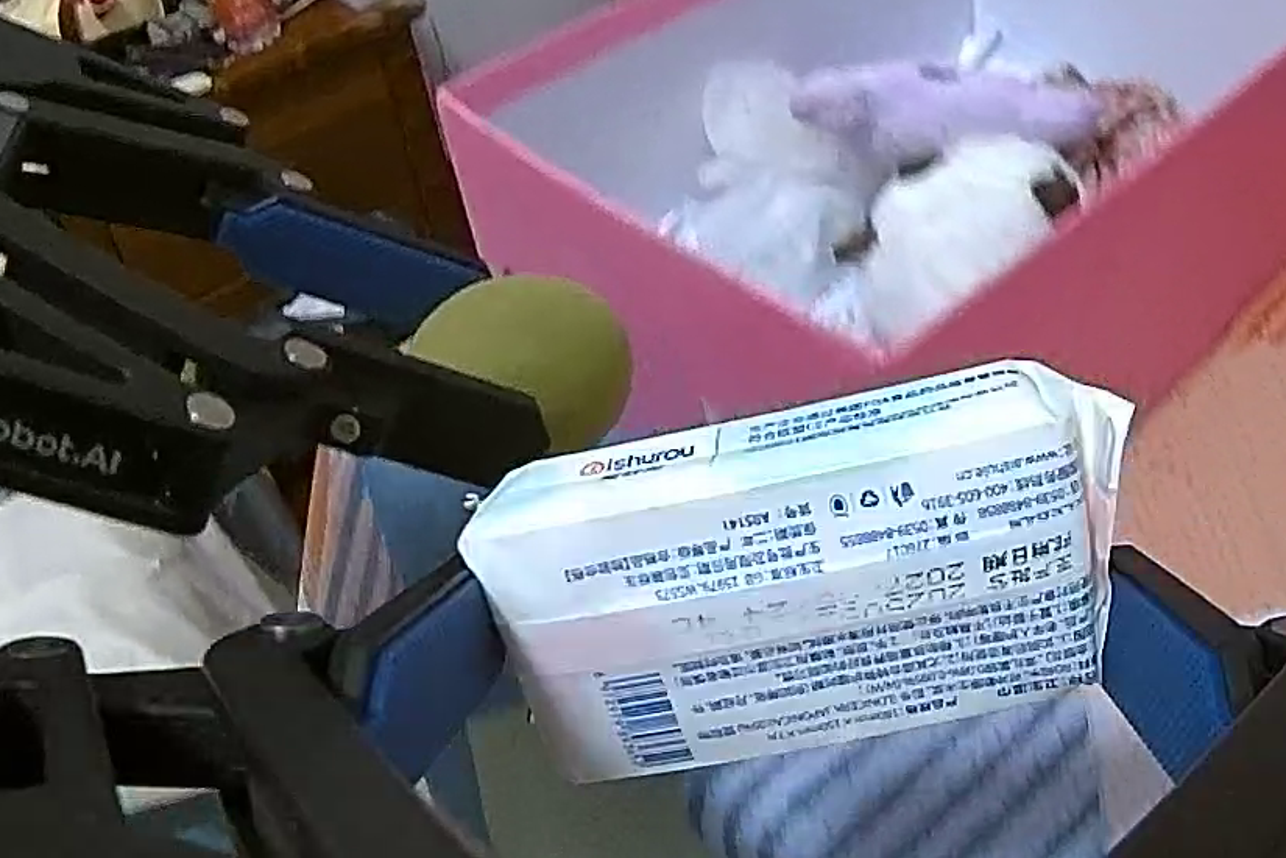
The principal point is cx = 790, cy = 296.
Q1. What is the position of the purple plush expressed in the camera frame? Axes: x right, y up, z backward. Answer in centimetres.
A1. (3.7, 6.5, -39.1)

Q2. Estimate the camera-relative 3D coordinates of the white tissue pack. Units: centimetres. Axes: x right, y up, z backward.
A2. (1.0, -2.8, -13.0)

